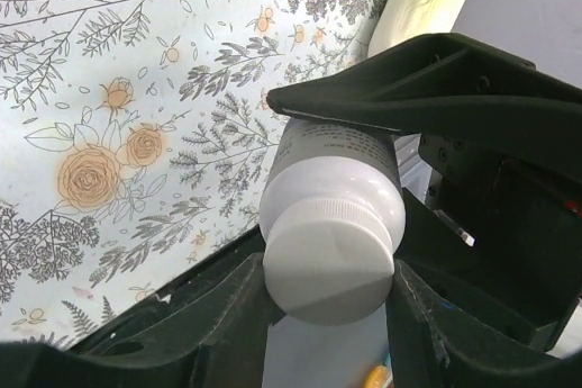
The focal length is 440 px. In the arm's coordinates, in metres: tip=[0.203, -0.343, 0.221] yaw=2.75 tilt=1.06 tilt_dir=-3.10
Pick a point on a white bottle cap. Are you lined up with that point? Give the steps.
White bottle cap: pixel (330, 251)
Where the gripper would land if it went straight down: (30, 154)
Offset right in the picture ~ -0.016 m (measured in the arm's xy plane; from this camera angle, the point appears right of the landing spot)
Offset up in the picture ~ 0.018 m (measured in the arm's xy plane; from this camera angle, the point appears below the landing spot)
Picture right, in the arm's axes = (cos(yaw), sin(yaw)) = (cos(2.75), sin(2.75)) = (-0.924, 0.382)
Picture up, in the arm's axes = (-sin(yaw), cos(yaw)) = (-0.382, -0.924)
Move = offset right * picture right + offset up * picture up = -0.016 * (-0.924, 0.382) + 0.018 * (-0.382, -0.924) = (0.008, -0.023) m
Goal = tip + move = (0.203, -0.343) + (0.008, -0.023) = (0.211, -0.366) m
Length of the move = sqrt(0.008**2 + (-0.023)**2) = 0.024 m
Lined up (within 0.02 m)? 0.024 >= 0.02, so no
